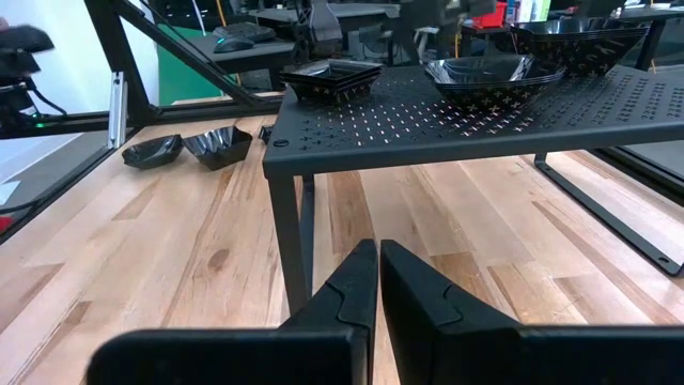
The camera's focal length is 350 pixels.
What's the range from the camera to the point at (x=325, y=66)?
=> That's 31.0 centimeters.
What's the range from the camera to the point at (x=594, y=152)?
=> That's 47.3 centimeters.
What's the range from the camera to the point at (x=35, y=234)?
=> That's 39.7 centimeters.
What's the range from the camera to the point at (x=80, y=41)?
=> That's 136.4 centimeters.
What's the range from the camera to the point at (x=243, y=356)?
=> That's 3.6 centimeters.
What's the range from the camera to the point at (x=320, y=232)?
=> That's 36.6 centimeters.
